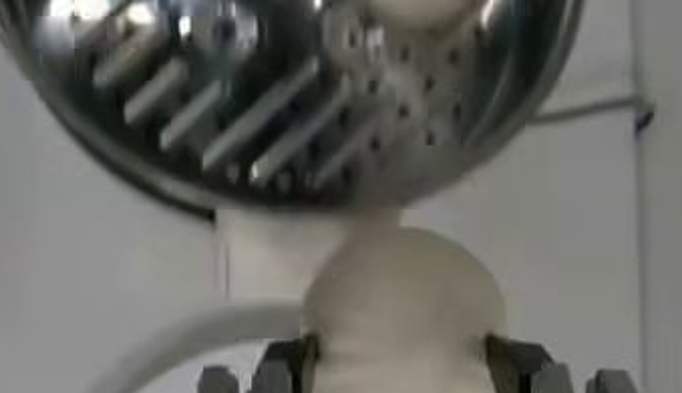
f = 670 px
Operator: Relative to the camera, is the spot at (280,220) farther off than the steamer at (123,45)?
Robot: No.
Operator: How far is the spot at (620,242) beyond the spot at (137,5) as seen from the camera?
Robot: Approximately 19.9 cm.
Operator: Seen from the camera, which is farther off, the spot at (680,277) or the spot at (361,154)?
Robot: The spot at (680,277).
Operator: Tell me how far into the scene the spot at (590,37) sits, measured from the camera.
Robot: Approximately 58.1 cm.
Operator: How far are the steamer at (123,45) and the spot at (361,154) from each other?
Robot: Approximately 13.8 cm.
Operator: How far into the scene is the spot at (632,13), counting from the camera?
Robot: Approximately 59.4 cm.
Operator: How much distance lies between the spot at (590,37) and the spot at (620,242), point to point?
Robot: Approximately 18.3 cm.
